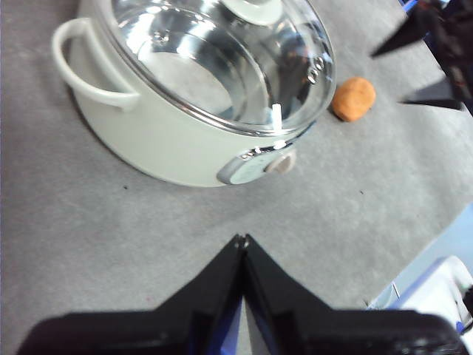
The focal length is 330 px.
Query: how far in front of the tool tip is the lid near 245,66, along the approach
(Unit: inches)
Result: 12.9in
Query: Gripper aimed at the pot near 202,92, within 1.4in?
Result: no
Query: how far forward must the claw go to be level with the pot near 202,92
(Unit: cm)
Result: 32.3cm
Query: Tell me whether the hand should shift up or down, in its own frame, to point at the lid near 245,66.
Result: up
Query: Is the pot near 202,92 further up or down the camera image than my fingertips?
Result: up
